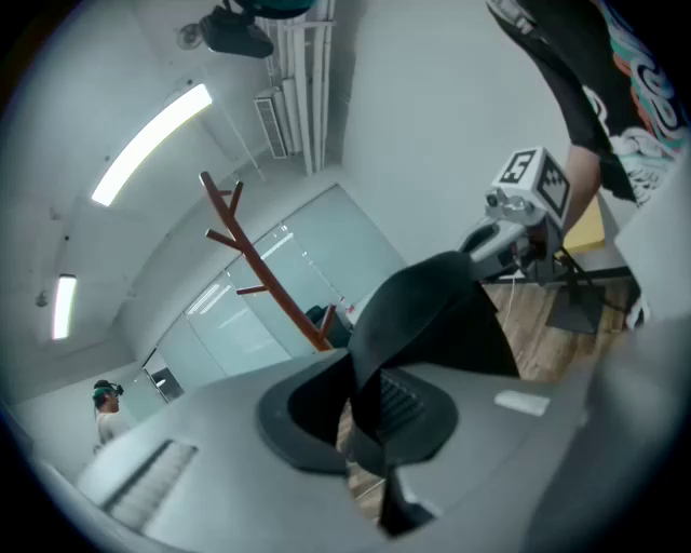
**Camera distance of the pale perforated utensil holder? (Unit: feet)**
pale perforated utensil holder not visible

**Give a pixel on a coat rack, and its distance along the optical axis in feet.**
x=260, y=264, 1.2 feet

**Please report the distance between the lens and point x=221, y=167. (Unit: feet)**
5.6

